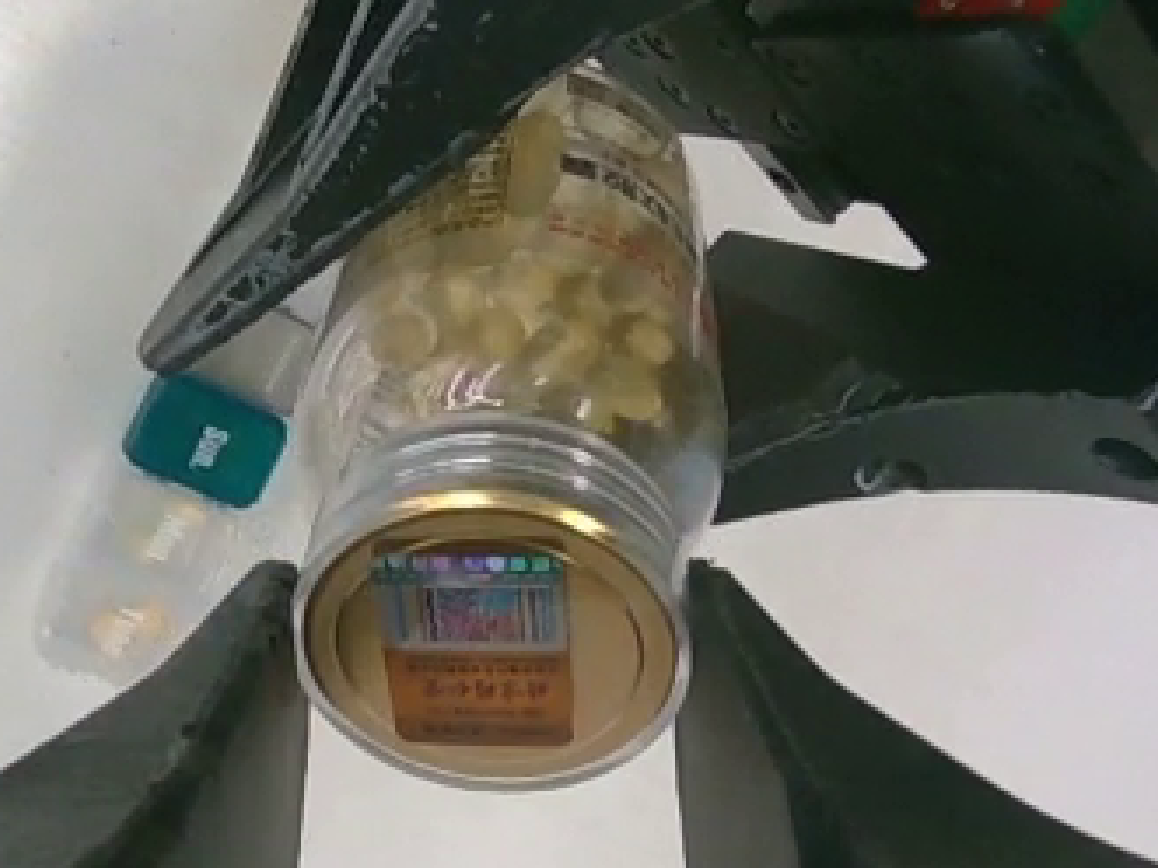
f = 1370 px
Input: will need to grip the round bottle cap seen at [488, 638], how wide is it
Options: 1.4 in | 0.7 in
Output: 1.4 in
